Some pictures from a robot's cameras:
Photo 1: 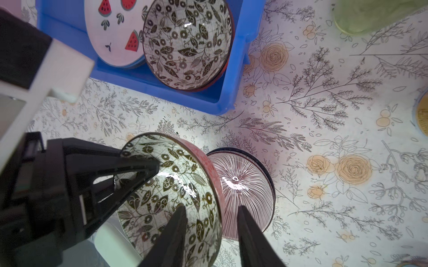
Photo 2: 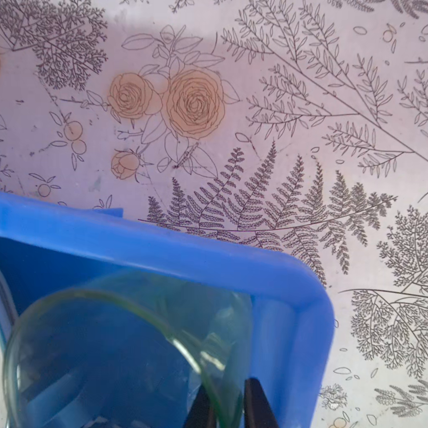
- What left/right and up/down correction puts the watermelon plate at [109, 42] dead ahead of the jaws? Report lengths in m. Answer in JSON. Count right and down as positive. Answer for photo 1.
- {"right_m": -0.192, "down_m": -0.100}
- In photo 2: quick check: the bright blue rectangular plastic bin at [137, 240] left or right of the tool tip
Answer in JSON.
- {"value": "left"}
